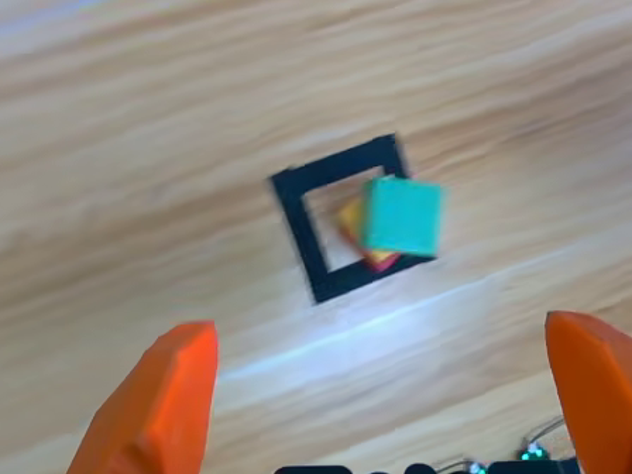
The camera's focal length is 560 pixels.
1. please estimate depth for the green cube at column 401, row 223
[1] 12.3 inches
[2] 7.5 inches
[1] 12.3 inches
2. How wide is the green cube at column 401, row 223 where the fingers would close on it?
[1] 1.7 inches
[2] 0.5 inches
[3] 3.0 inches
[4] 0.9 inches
[1] 1.7 inches
